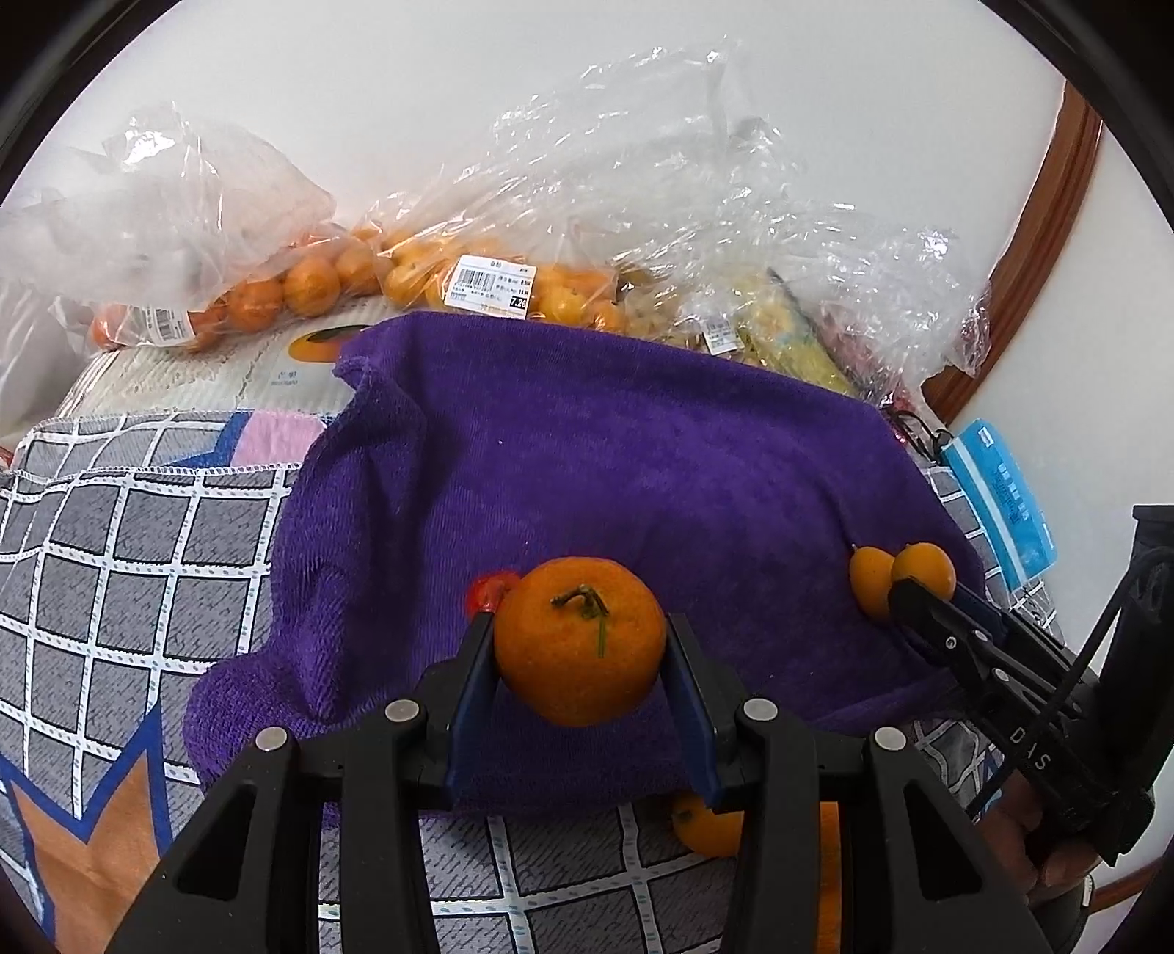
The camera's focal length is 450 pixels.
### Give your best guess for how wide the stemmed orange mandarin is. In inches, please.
1.6 in

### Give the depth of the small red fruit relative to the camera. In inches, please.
5.5 in

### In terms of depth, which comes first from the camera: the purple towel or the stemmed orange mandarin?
the stemmed orange mandarin

